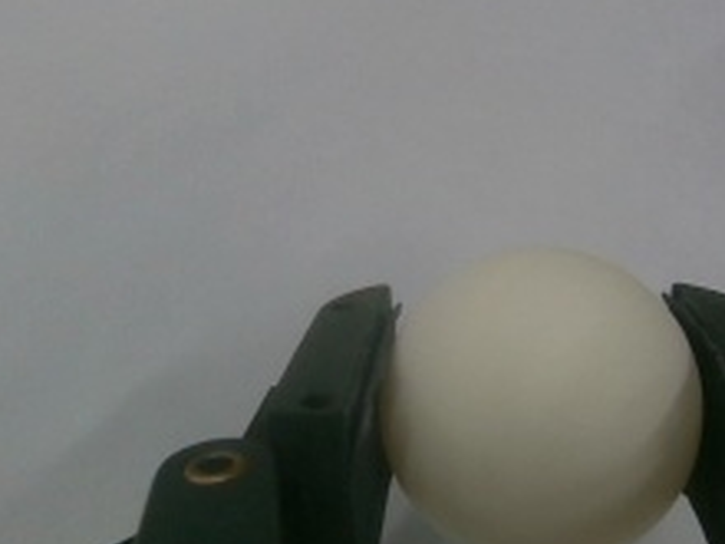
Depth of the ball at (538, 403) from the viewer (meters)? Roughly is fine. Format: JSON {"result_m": 0.06}
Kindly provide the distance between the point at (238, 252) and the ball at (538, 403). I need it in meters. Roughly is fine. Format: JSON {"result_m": 0.10}
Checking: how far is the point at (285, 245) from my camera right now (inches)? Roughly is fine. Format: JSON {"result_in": 6}
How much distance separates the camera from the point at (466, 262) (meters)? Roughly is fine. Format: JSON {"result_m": 0.16}
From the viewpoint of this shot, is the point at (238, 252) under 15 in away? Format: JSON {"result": true}
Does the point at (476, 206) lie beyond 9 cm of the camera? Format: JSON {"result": true}
